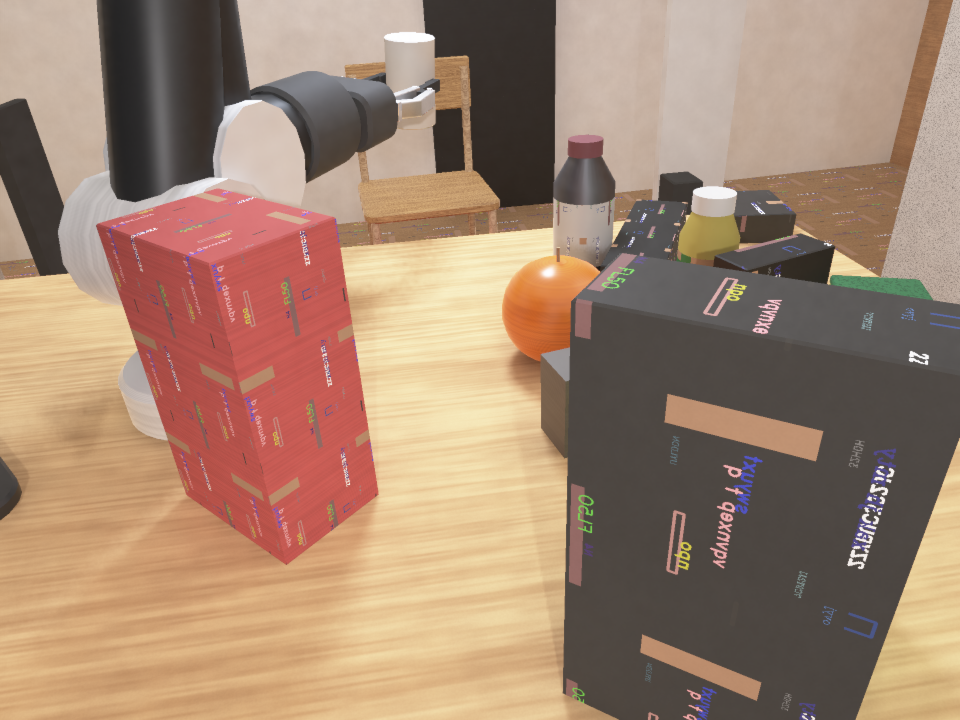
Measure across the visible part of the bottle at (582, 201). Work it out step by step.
True span ≈ 5.2 cm
Endpoints: (553, 200), (614, 203)
Span in the image = √((614 − 553)² + (203 − 200)²) = 61 px
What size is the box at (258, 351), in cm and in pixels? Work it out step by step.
True span ≈ 18.4 cm
Endpoints: (205, 192), (321, 537)
Span in the image = √((321 − 205)² + (537 − 192)²) = 364 px
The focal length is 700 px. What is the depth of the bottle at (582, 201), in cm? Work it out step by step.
Distance = focal length × true span ÷ span in the image = 700 × 5.2 ÷ 61 = 59.7 cm
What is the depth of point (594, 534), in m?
0.232
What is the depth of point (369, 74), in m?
2.337
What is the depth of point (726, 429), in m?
0.188
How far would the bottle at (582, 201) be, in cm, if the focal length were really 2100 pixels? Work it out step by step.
Distance = focal length × true span ÷ span in the image = 2100 × 5.2 ÷ 61 = 179.0 cm
